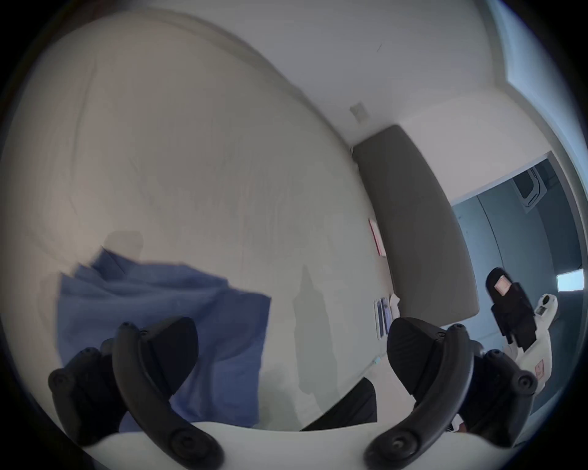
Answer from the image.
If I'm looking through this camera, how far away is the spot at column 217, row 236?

21.6 centimetres

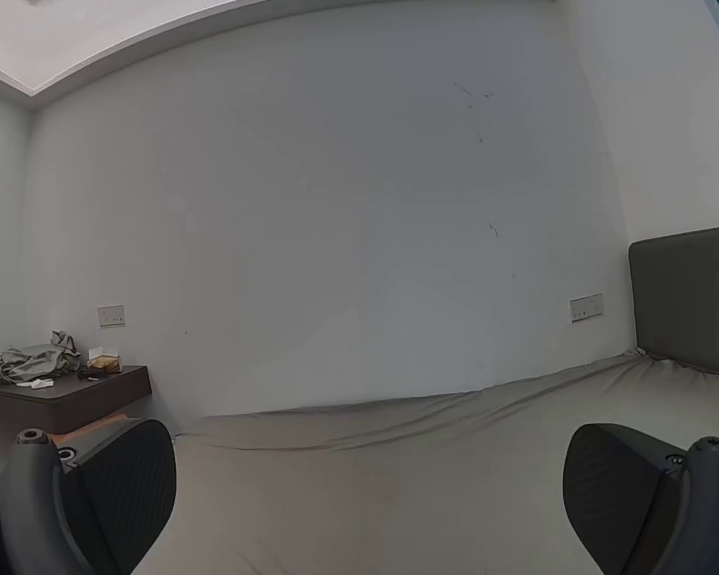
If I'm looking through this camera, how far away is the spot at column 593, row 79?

130.6 centimetres

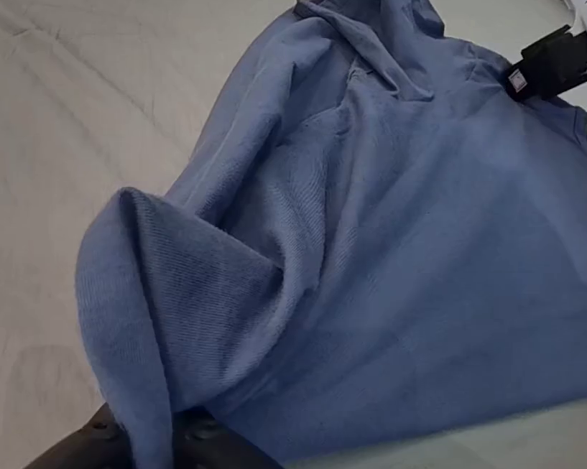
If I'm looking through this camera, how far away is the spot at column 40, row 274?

15.2 centimetres

